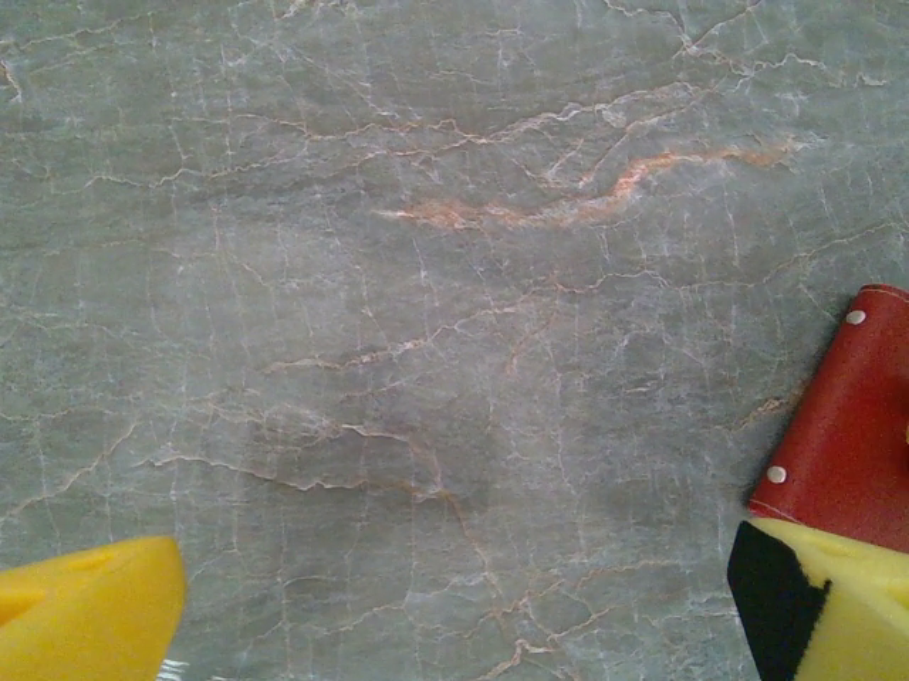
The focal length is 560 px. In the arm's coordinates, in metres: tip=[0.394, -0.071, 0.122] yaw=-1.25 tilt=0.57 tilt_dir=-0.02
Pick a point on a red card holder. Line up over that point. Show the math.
Red card holder: at (838, 471)
Spot straight below the gripper: (395, 463)
Offset right in the picture ≈ 0.165 m
Offset up in the picture ≈ -0.006 m
Picture right, in the arm's axes = (cos(yaw), sin(yaw)) = (cos(-1.25), sin(-1.25)) = (0.315, -0.949)
Picture up, in the arm's axes = (-sin(yaw), cos(yaw)) = (0.949, 0.315)
Move = offset right × picture right + offset up × picture up = 0.165 × (0.315, -0.949) + (-0.006) × (0.949, 0.315) = (0.046, -0.158) m
Goal = tip + move = (0.394, -0.071) + (0.046, -0.158) = (0.440, -0.229) m
Length of the move = √(0.046² + (-0.158)²) = 0.165 m
Lined up before moving (within 0.02 m)? 0.165 ≥ 0.02, so no
